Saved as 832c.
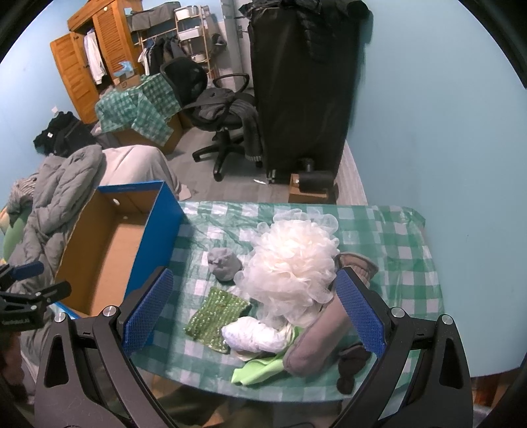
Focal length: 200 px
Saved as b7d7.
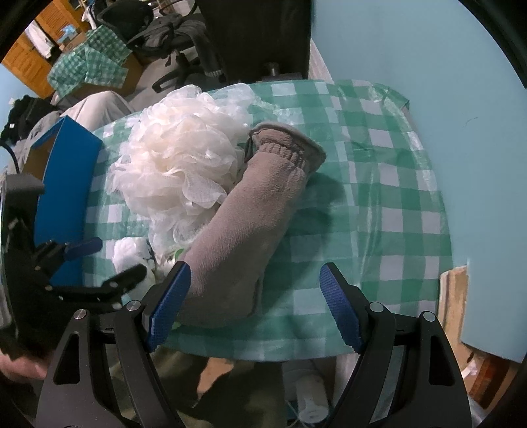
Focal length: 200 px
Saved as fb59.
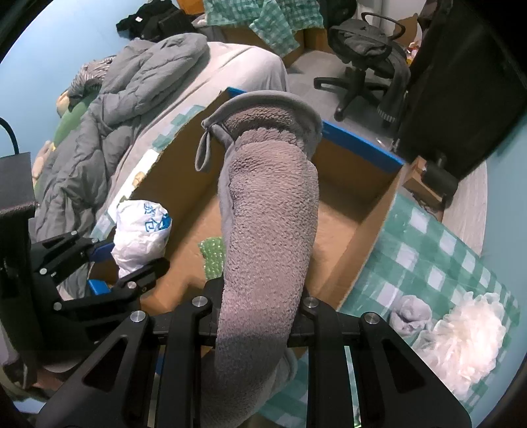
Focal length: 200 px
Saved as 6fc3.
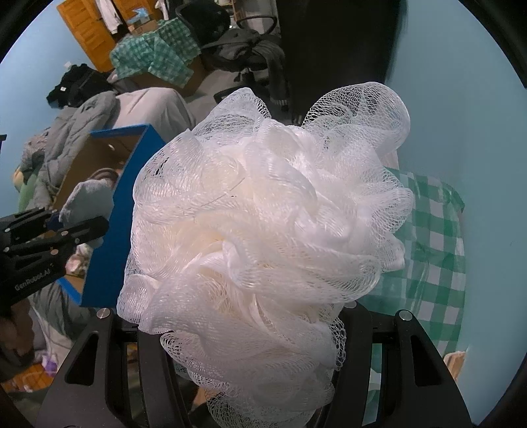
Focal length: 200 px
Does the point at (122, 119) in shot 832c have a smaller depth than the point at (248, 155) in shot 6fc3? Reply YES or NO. NO
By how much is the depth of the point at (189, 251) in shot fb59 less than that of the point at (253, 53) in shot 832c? 417 mm
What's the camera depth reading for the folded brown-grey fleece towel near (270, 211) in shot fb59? 63 mm
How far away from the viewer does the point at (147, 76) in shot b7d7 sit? 1374 mm
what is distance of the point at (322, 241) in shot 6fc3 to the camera 60 mm
